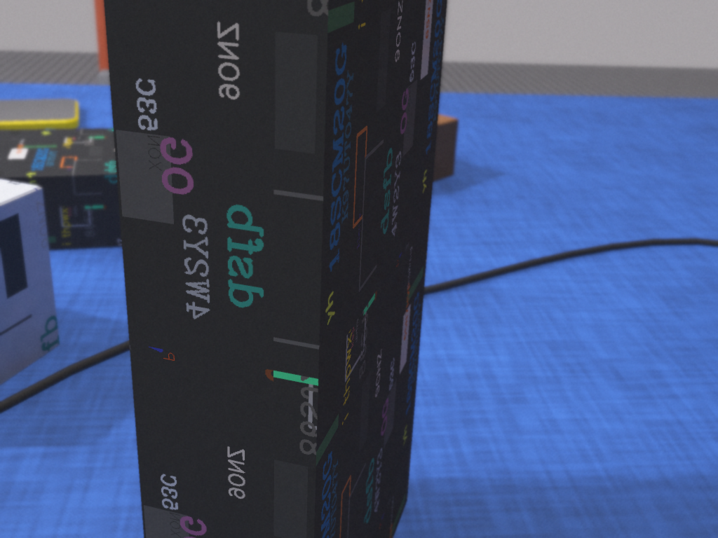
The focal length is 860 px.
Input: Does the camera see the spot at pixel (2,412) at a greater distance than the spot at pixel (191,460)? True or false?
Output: true
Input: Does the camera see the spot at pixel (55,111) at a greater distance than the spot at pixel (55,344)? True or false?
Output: true
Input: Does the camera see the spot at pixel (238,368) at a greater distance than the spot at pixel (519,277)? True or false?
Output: false
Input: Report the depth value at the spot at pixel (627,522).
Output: about 26.1 cm
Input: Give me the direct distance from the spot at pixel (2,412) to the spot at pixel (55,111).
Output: about 41.1 cm
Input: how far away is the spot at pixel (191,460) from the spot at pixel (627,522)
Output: about 15.7 cm
